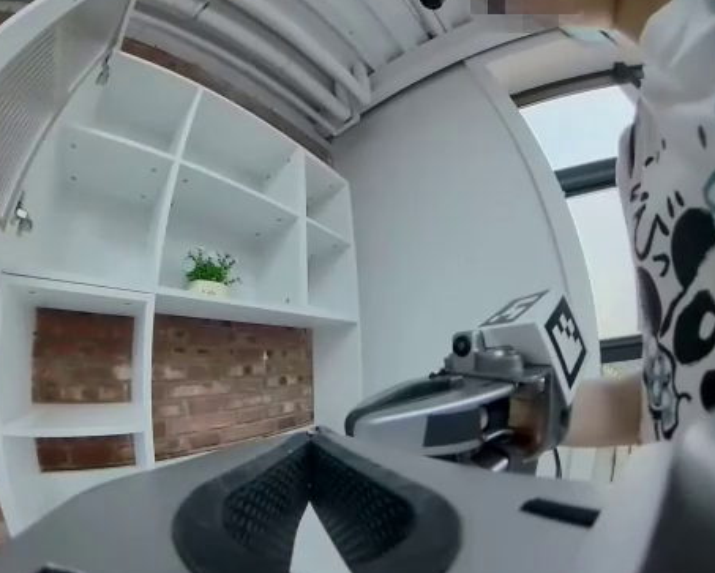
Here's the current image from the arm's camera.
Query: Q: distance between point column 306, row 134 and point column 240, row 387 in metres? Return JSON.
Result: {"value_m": 1.602}
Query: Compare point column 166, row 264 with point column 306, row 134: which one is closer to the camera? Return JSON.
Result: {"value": "point column 166, row 264"}
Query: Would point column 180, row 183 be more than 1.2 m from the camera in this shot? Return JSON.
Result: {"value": false}
